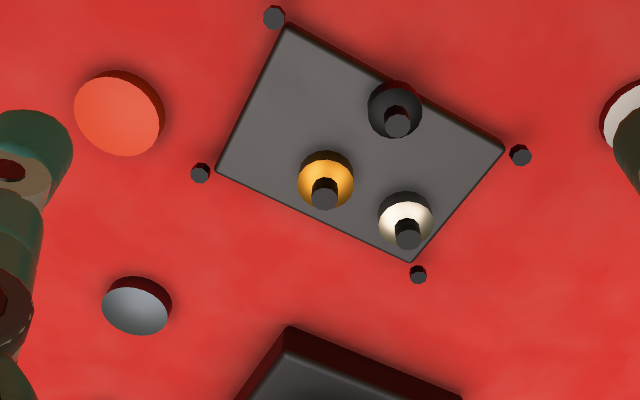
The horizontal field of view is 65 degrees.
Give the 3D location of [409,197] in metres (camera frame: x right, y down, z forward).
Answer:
(0.048, -0.001, 0.271)

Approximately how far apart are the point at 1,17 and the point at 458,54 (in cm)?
22.5

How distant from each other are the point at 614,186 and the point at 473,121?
0.092 metres

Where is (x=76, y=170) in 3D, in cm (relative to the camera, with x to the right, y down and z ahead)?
(-14.1, -1.7, 29.2)

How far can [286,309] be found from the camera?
343 millimetres

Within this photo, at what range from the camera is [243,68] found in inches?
10.09

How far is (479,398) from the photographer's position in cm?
38.4

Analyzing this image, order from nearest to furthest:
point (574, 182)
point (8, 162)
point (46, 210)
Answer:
point (8, 162) < point (574, 182) < point (46, 210)

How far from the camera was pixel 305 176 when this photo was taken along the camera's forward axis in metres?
0.260

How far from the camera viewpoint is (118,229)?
314 mm

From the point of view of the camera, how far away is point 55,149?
0.093 metres

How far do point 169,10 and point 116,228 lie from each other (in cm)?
14.0

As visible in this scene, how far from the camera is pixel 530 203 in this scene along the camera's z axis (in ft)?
0.955

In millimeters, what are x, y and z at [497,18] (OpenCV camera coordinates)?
(84, -85, 238)

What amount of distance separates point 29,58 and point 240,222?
141 mm

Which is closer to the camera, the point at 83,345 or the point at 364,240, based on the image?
the point at 364,240

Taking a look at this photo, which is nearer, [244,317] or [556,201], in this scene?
[556,201]

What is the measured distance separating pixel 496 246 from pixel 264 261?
5.67 inches

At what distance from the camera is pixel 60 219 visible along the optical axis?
12.26 inches

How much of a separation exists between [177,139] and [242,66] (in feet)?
0.187

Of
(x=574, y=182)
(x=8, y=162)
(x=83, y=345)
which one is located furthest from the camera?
(x=83, y=345)

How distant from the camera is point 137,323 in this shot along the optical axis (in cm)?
33.7

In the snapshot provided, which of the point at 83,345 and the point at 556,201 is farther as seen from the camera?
the point at 83,345
